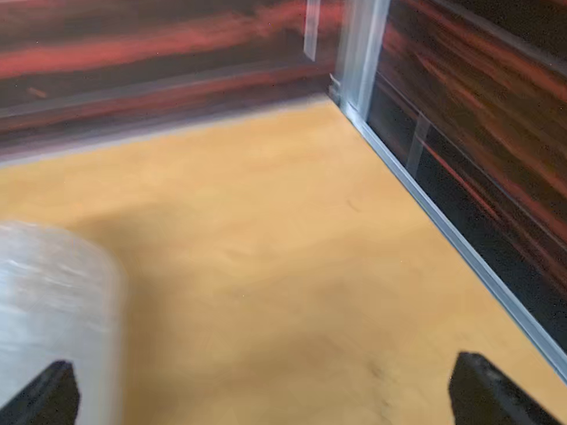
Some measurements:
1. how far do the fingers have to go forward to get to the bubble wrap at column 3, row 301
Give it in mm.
67
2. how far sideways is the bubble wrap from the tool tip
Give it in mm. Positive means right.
-115
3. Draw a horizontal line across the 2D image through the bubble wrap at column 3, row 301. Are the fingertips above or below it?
below
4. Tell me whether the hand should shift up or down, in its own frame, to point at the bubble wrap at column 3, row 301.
down
